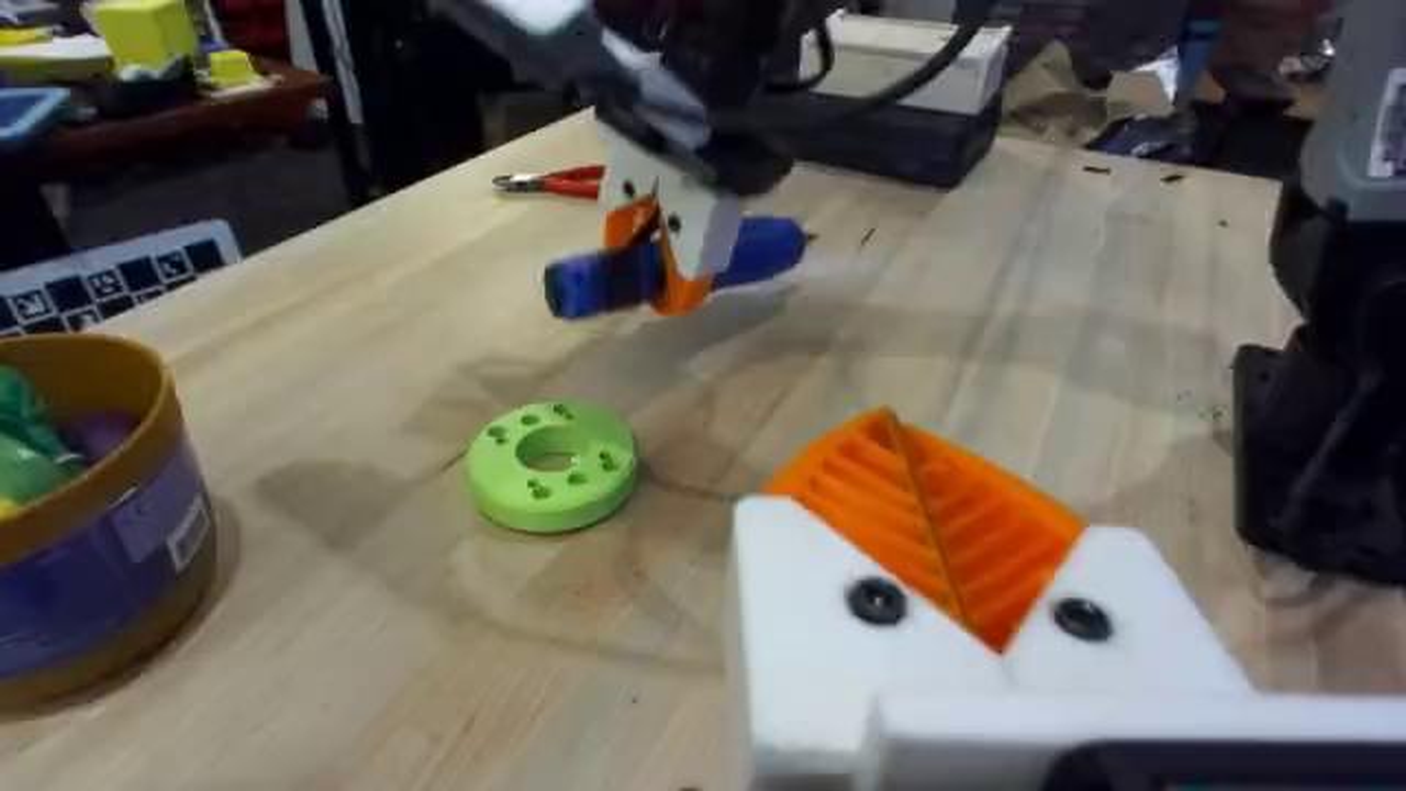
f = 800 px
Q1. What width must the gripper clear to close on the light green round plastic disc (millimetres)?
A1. 84

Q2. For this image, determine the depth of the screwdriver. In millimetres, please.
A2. 462

